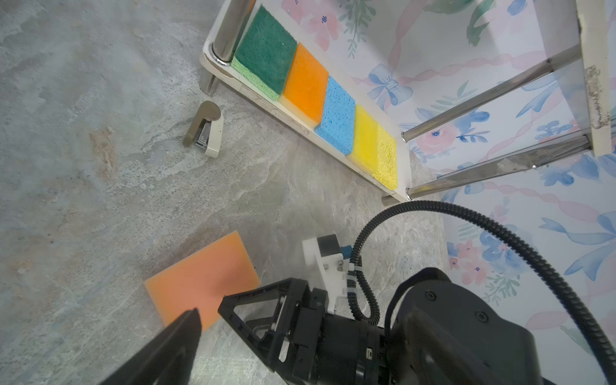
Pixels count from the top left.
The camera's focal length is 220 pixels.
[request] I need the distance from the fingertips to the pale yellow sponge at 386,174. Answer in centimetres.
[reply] 38.6
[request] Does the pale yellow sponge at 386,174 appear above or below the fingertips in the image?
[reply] above
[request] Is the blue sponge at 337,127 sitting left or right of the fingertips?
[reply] right
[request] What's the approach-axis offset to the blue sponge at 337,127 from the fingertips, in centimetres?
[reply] 31.2
